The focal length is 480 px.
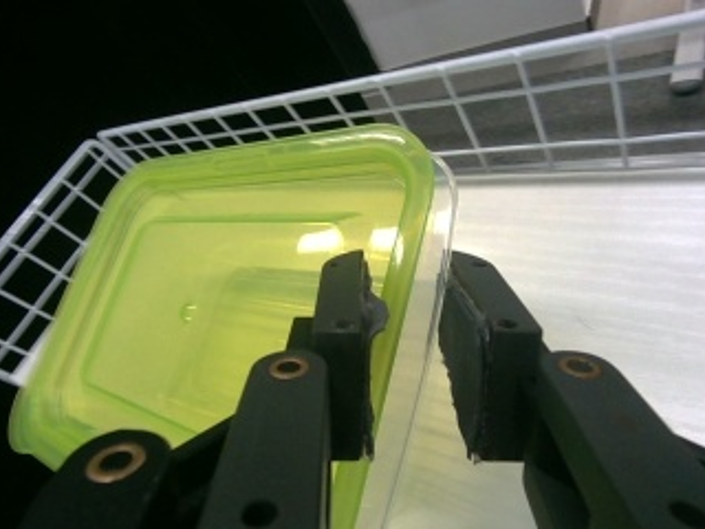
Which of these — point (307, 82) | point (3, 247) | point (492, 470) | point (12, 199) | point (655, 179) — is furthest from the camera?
point (307, 82)

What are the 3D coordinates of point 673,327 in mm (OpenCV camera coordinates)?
(85, 17, 124)

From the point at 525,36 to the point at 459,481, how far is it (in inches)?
67.78

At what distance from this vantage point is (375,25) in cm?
174.3

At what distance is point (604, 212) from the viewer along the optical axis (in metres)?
0.153

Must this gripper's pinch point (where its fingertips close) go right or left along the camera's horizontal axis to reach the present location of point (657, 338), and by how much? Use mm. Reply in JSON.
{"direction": "right", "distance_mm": 70}

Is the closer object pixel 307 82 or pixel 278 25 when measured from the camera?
pixel 278 25

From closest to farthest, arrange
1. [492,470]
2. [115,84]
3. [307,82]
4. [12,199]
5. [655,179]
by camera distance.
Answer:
1. [492,470]
2. [655,179]
3. [12,199]
4. [115,84]
5. [307,82]

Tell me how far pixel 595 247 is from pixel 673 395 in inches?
1.95

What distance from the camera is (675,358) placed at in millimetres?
120

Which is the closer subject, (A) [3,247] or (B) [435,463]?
(B) [435,463]

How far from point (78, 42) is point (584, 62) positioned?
1323 millimetres

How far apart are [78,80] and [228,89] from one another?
39.3cm

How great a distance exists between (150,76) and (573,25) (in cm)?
124.5

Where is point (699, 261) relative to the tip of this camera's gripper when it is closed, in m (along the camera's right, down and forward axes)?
(0.085, -0.007, 0.018)

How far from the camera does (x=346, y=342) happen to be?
7.6cm

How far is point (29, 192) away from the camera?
1.040 metres

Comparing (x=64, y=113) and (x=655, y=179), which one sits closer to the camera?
(x=655, y=179)

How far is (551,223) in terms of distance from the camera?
161 mm

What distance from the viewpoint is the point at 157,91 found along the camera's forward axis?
1.220 m

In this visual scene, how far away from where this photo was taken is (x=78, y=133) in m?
1.098

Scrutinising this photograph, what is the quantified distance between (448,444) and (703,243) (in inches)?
3.61

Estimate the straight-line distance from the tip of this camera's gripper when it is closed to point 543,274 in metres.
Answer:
0.064

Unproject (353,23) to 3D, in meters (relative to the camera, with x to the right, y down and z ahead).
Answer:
(0.005, -0.891, 1.761)

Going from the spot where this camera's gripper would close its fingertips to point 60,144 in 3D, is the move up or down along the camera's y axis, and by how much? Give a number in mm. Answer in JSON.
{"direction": "up", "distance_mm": 274}

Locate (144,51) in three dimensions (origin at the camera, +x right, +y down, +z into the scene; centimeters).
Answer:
(-51.1, -52.3, 118.1)

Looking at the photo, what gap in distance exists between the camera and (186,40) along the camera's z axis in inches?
49.37
